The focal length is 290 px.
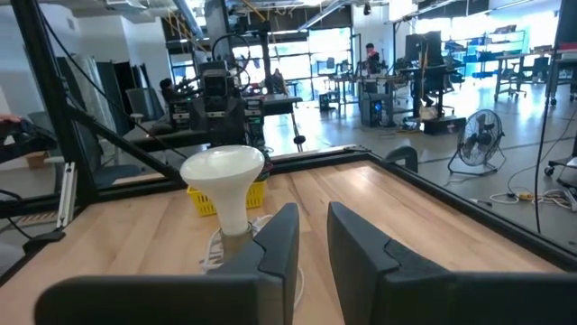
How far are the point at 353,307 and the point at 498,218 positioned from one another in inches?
18.41

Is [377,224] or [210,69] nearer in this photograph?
[377,224]

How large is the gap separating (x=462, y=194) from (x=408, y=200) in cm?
228.7

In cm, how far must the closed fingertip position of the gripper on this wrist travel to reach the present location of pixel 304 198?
51.0

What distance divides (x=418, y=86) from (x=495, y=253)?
186.97 inches

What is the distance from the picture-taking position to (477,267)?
368 mm

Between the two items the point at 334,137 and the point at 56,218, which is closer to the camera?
the point at 56,218

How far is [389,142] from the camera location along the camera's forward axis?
4.222 metres

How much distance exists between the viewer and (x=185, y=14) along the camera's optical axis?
4685 mm

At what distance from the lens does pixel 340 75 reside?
5.339 meters

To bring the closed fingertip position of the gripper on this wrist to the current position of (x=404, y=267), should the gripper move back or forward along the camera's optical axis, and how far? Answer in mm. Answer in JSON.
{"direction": "back", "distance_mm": 48}

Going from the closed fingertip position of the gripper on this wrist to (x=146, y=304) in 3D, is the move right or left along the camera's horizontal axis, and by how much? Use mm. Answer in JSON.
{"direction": "left", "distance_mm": 27}

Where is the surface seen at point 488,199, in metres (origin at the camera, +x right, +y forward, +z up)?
(1.620, 2.323, -0.287)

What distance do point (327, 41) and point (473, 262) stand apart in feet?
18.013

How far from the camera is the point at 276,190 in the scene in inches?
26.37

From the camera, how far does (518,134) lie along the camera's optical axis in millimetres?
3764

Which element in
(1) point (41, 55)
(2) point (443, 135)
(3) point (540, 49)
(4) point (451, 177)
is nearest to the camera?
(1) point (41, 55)

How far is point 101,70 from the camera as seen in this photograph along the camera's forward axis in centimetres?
462.9

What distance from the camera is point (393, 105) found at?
5.291 m

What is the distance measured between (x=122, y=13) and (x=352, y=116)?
4.444 meters

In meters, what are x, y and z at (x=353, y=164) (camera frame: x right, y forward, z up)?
(0.183, 0.789, -0.002)

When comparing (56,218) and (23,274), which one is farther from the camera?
(56,218)

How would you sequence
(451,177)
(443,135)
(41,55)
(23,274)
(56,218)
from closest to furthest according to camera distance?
(23,274) → (41,55) → (56,218) → (451,177) → (443,135)

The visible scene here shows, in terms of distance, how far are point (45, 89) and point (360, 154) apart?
0.759m

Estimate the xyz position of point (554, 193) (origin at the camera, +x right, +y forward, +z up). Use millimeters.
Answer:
(2118, 2289, -233)

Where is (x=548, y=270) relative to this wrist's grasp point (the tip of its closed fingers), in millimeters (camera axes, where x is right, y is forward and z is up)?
(307, 242, -110)

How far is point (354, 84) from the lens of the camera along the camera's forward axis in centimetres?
557.3
